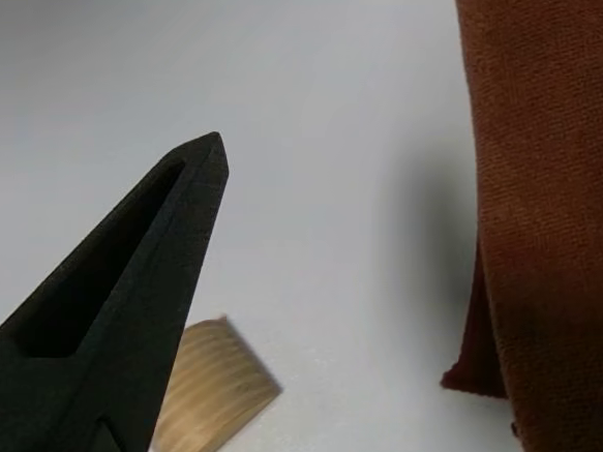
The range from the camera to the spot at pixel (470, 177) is 0.225 m.
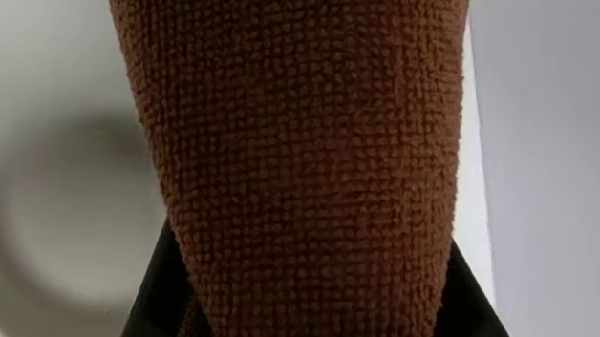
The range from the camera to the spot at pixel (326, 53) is 0.069 m.
